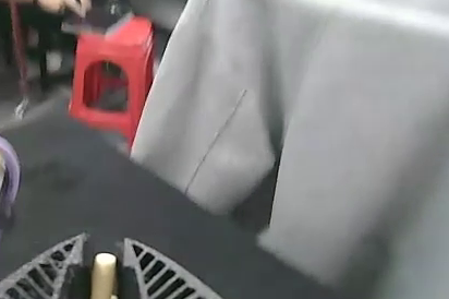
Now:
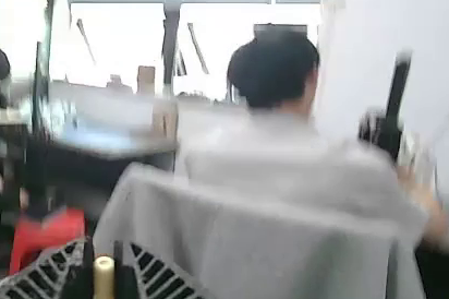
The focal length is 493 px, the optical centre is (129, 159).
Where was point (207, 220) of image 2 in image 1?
[313, 33]
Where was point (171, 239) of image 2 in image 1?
[260, 63]
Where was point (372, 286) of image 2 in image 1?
out of view
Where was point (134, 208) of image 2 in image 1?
[215, 19]
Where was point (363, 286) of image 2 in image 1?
out of view
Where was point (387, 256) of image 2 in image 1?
out of view
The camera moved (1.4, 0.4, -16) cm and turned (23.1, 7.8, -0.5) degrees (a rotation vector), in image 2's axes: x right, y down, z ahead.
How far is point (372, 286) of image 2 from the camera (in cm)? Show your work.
Same point in image 1: out of view, so can't triangulate
Estimated depth ~ 67.2 cm
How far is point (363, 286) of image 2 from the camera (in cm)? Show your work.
Same point in image 1: out of view, so can't triangulate
Estimated depth ~ 67.3 cm
